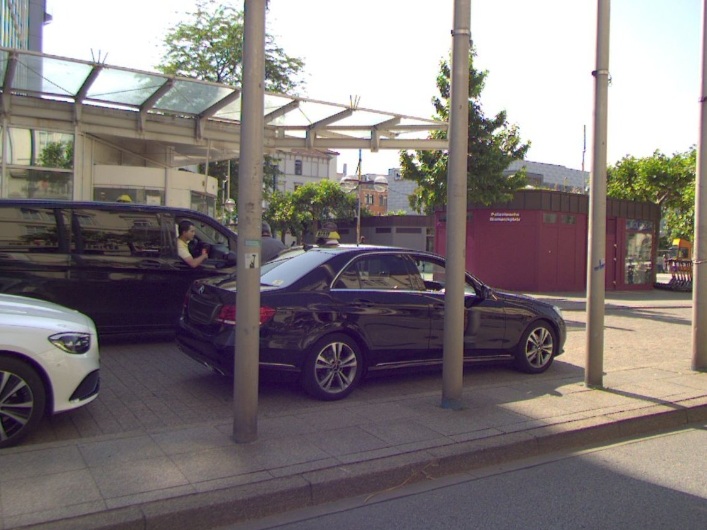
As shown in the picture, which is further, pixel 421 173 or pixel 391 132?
pixel 421 173

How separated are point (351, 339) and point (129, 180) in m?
9.11

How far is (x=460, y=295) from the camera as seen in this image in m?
5.28

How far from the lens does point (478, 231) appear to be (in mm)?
21248

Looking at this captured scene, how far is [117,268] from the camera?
7.79 metres

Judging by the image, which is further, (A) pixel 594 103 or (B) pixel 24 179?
(B) pixel 24 179

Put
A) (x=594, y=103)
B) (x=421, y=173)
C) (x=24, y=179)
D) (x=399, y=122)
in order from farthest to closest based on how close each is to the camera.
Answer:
(x=421, y=173)
(x=399, y=122)
(x=24, y=179)
(x=594, y=103)

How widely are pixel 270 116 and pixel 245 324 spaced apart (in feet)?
36.8

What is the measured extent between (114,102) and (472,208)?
12.4 meters

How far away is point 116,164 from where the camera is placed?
13.3m

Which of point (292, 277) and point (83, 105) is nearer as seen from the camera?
point (292, 277)

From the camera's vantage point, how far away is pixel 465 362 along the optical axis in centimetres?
763

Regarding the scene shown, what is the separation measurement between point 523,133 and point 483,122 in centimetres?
125

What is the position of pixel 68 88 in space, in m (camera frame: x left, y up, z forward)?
(5.75, 3.42, 12.24)

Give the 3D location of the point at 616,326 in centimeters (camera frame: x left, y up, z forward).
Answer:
(-475, -106, 1140)

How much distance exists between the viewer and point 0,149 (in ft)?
38.9

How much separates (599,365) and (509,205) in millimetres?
14133

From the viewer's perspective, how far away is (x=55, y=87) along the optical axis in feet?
40.1

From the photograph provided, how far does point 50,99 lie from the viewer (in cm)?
1232

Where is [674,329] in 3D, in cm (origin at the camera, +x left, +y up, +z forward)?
(-580, -111, 1143)

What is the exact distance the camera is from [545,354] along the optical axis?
304 inches

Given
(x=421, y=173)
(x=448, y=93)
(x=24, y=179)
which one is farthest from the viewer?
(x=421, y=173)

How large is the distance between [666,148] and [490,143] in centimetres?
1404
